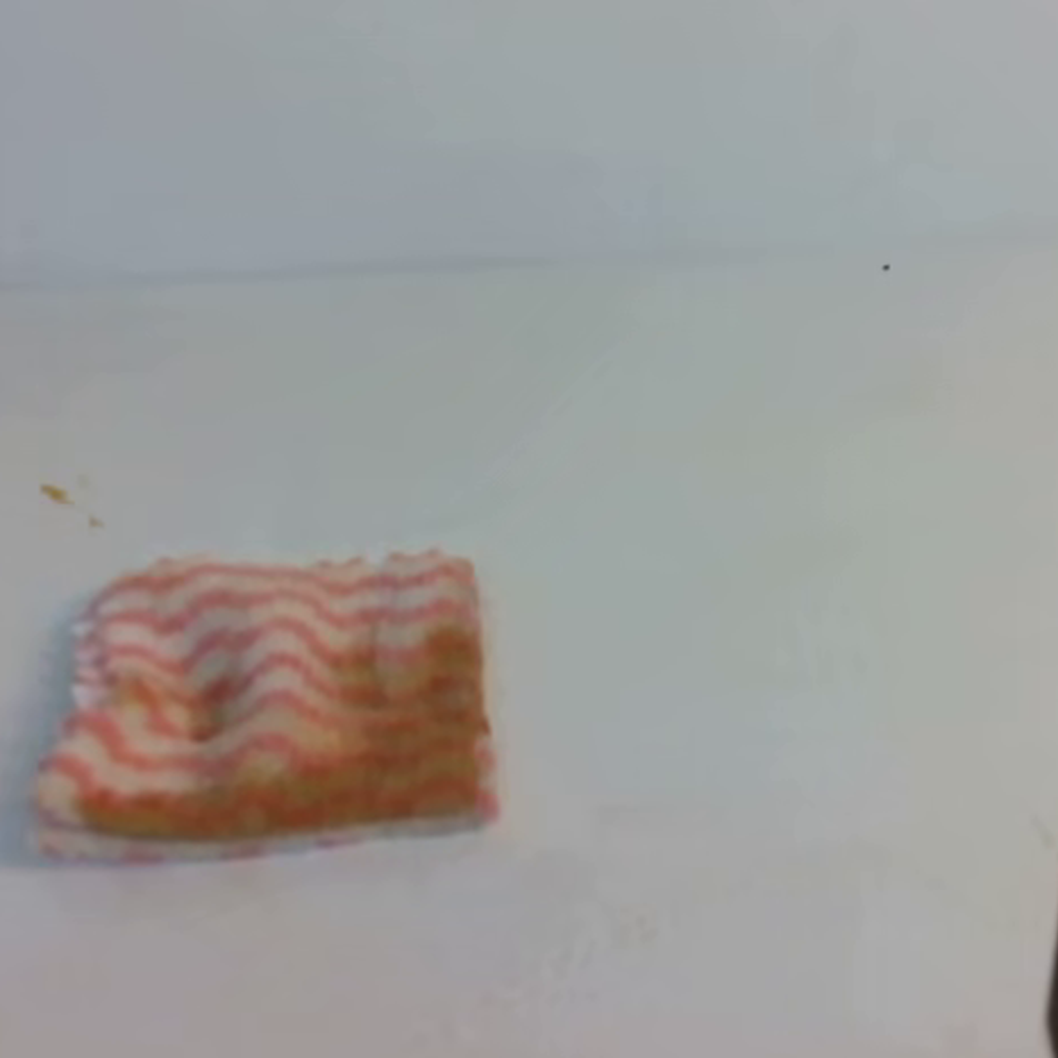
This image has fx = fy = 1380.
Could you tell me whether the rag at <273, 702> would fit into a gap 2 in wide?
no

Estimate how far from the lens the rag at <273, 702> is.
350 mm

